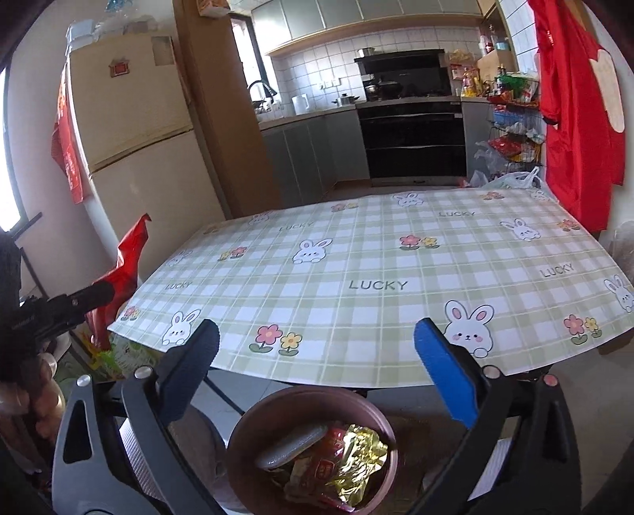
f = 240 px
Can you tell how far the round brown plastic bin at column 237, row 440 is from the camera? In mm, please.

298 mm

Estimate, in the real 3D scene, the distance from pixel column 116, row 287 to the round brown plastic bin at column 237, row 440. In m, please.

0.314 m

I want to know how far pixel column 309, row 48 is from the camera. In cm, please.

205.0 cm

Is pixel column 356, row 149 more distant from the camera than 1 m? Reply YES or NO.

YES

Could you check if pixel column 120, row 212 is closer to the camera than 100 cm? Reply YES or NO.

YES

